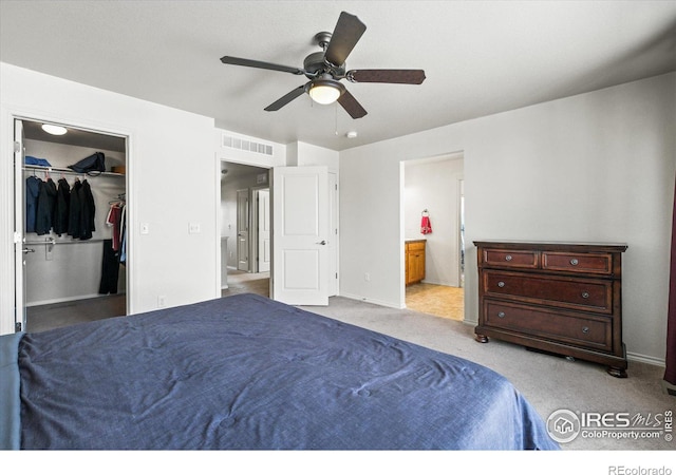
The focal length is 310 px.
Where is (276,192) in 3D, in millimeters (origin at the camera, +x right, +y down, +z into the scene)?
(-920, -669, 4621)

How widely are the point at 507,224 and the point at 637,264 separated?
3.64ft

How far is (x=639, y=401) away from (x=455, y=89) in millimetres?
2759

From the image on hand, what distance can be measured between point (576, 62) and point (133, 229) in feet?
13.8

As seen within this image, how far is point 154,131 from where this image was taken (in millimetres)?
3285

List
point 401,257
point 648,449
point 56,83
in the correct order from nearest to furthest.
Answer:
point 648,449 < point 56,83 < point 401,257

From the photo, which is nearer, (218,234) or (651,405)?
(651,405)

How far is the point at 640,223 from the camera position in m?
2.70

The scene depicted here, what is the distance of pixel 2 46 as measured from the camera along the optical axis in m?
2.23

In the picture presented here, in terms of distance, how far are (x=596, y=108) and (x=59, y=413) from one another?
4148 mm

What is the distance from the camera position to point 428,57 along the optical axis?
2.36 metres

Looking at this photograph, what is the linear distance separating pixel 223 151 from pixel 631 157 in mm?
4338

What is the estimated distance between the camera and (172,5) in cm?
182

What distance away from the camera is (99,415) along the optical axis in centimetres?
85

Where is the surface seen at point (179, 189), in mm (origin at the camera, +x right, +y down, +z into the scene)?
(-1782, -539, 3479)

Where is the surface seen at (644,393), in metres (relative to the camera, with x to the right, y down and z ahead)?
(2.13, 1.08, 2.16)

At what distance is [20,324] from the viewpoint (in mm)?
2586

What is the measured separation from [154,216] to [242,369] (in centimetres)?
280

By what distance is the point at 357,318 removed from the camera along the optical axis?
3.98m

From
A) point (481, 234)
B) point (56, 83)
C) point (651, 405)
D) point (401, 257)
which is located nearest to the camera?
point (651, 405)

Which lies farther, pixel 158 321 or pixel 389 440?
pixel 158 321

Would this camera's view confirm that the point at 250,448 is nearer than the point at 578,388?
Yes

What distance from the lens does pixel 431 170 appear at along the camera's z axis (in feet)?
20.6
